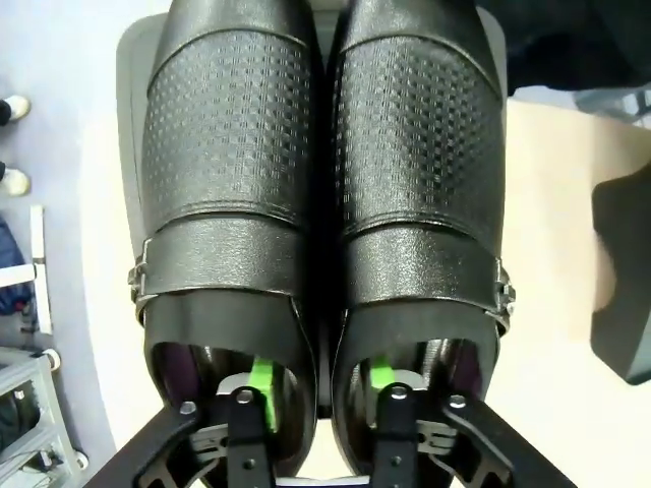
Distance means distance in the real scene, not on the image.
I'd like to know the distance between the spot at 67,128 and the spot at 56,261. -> My estimate is 0.514 m.
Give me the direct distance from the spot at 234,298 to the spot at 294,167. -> I get 0.047 m.
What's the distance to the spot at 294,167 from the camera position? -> It's 0.119 m away.
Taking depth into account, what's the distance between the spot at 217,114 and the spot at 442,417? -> approx 0.120 m
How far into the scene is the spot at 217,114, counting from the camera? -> 0.114 m.
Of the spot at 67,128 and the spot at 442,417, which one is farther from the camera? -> That would be the spot at 67,128.
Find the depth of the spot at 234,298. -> Estimated at 0.104 m.
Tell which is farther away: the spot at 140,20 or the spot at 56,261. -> The spot at 56,261, I'd say.
